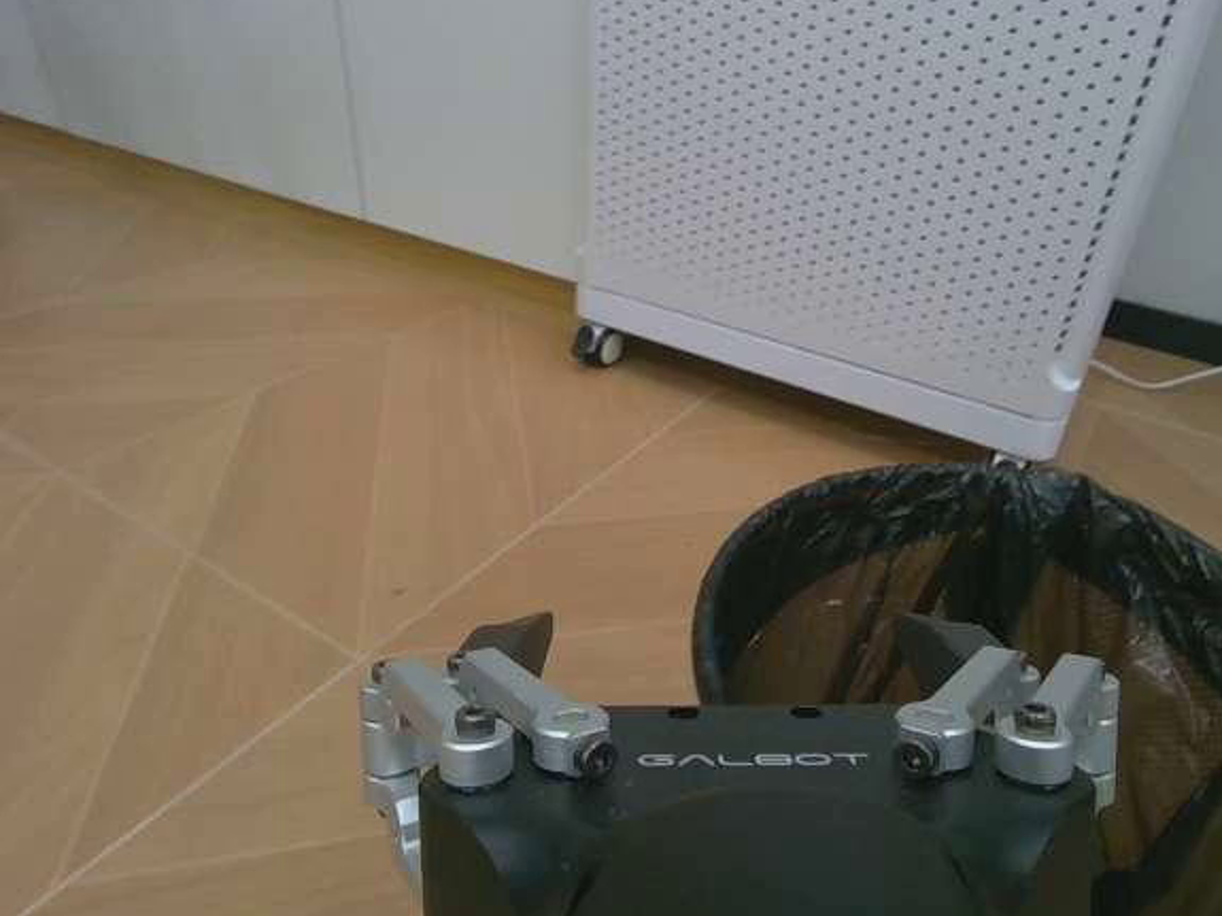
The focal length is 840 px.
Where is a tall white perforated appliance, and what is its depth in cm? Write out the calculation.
Position in the image: (880, 143)
Opposite edges: (594, 166), (1148, 189)
Apparent span = sqrt((1148 - 594)**2 + (189 - 166)**2) = 554 px
True span ~ 55.2 cm
Depth = focal length * true span / apparent span = 840 * 55.2 / 554 = 83.7 cm
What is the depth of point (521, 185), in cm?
105.8
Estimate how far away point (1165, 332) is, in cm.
118.5
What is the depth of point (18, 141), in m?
1.725
